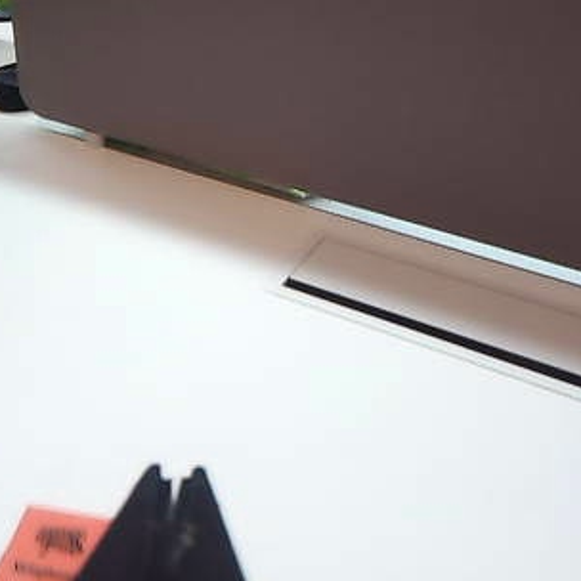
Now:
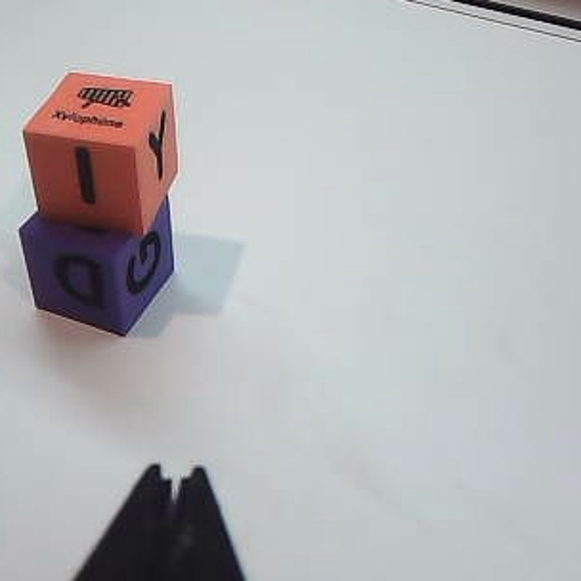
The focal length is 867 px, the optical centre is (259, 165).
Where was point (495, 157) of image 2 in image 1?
[425, 524]
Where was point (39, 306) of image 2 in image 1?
out of view
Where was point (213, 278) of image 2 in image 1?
out of view
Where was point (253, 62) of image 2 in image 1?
[200, 400]
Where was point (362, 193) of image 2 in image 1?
[302, 575]
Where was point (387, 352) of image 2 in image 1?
out of view
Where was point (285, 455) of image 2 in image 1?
out of view
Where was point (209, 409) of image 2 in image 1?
out of view
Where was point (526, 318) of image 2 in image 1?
out of view
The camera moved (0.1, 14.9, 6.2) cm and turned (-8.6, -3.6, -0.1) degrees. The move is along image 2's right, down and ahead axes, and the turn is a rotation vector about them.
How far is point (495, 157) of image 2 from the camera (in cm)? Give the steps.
Match in image 1: (425, 524)
Lens distortion: small
Corrected for the turn = (425, 524) rotated by (8.6, 3.6, 0.1) degrees = (472, 383)
Parallax in y = 383 - 157 = 226 px
Pixels from centre = 383 - 165 = 218 px
Depth = (focal length * move down - pixels from centre * move ahead) / parallax = (867 * 14.9 - 218 * 6.2) / 226 = (12918.3 - 1351.6) / 226 = 11566.7 / 226 = 51.2 cm
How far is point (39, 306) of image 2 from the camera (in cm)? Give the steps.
Match in image 1: out of view, so can't triangulate
Depth by eye ~ 41.9 cm
